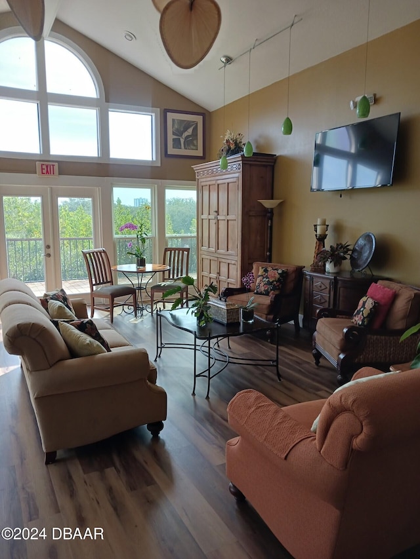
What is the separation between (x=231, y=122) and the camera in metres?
6.52

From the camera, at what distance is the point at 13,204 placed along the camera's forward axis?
20.0 ft

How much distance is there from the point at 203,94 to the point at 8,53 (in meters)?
2.85

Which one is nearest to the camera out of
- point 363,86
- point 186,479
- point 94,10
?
point 186,479

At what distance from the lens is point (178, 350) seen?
175 inches

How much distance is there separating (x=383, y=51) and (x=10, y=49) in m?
4.93

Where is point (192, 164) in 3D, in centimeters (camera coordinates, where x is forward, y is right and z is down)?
(716, -30, -201)

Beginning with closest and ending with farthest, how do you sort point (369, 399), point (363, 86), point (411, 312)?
1. point (369, 399)
2. point (411, 312)
3. point (363, 86)

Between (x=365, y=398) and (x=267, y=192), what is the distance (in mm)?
4672

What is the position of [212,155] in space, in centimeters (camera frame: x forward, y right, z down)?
(717, 4, -218)

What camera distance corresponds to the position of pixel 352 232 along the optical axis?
15.1 feet

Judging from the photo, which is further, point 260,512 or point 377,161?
point 377,161

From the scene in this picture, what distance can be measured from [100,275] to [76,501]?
4292 millimetres

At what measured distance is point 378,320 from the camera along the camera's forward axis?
142 inches

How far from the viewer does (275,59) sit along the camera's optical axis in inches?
200

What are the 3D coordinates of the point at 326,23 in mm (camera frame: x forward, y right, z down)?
(4195, 1196, -2627)

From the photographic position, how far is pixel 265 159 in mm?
5559

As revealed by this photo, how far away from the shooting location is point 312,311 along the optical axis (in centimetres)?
474

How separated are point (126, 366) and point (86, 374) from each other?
0.79 ft

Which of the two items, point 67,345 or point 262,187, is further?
point 262,187

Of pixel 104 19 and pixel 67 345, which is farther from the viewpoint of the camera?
pixel 104 19

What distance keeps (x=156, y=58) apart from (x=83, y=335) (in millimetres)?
4951

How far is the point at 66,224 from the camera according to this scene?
650cm
